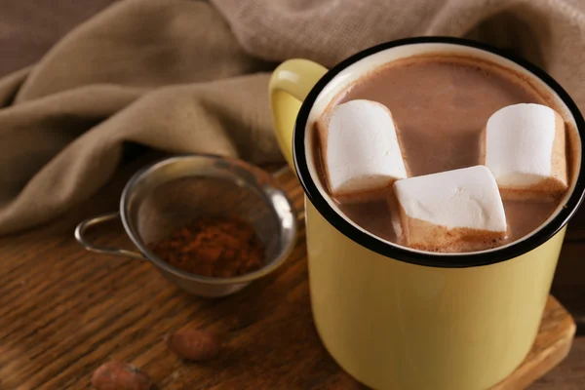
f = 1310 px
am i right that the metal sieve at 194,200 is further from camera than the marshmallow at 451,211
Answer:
Yes
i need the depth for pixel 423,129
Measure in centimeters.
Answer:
41.7 centimeters
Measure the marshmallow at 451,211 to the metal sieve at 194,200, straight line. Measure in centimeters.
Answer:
16.0 centimeters
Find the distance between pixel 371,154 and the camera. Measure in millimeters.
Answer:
400 millimeters
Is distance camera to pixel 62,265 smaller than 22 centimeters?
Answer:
No
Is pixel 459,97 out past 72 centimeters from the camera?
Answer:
No
